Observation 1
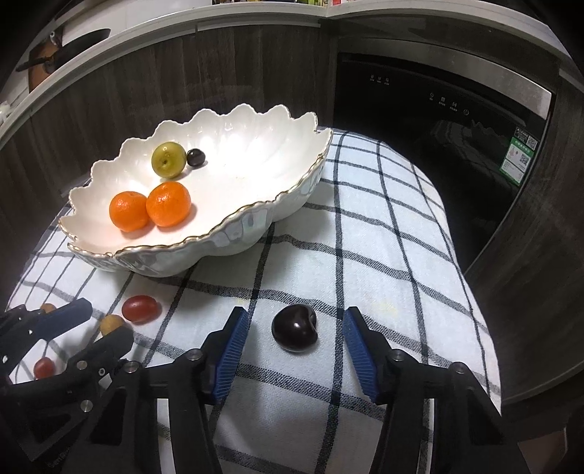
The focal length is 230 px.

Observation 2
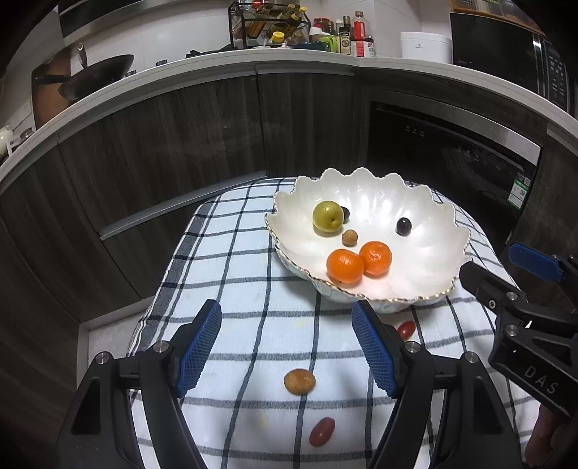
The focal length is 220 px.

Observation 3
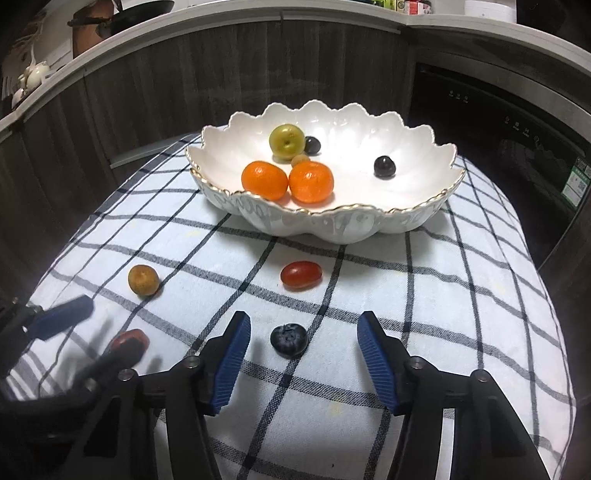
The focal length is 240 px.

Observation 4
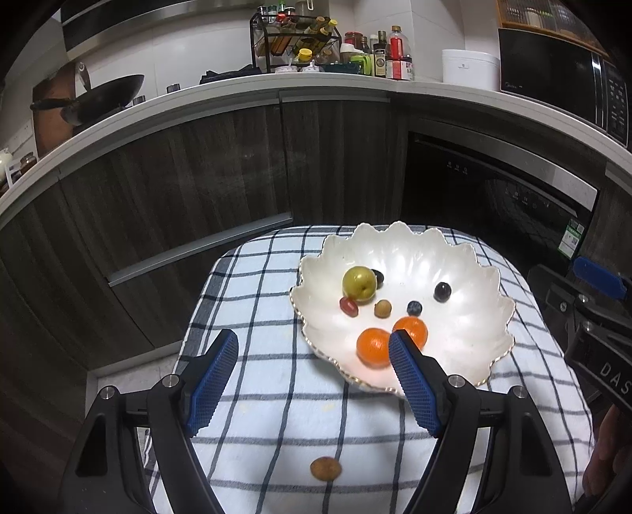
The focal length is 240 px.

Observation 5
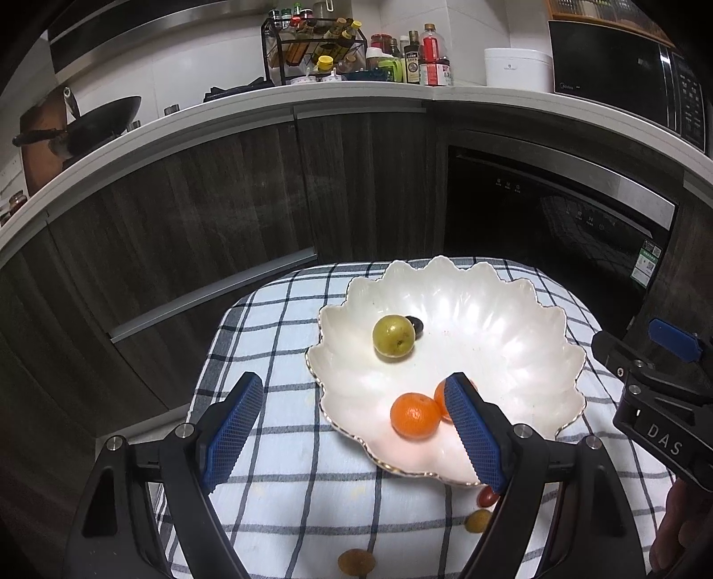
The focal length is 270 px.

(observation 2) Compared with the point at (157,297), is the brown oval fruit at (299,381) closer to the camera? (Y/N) Y
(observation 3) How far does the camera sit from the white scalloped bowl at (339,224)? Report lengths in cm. approx. 14 cm
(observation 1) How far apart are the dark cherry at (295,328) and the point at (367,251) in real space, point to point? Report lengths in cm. approx. 9 cm
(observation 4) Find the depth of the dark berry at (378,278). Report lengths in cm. approx. 35 cm
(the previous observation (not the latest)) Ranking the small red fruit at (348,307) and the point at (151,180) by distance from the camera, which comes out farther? the point at (151,180)
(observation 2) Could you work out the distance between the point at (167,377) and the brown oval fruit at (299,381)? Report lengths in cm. approx. 14 cm
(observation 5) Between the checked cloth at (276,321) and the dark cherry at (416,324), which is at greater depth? the checked cloth
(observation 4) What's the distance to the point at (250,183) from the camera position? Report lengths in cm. approx. 58 cm
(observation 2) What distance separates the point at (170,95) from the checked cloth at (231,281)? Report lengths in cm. approx. 50 cm
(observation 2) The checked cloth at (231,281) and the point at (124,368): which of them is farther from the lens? the checked cloth at (231,281)
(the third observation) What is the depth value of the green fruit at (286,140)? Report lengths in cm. approx. 28 cm
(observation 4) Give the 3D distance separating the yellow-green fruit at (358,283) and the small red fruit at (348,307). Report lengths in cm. approx. 3 cm
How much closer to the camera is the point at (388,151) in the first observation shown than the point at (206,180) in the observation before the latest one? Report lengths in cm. 22 cm
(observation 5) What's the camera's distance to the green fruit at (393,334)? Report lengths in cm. approx. 29 cm
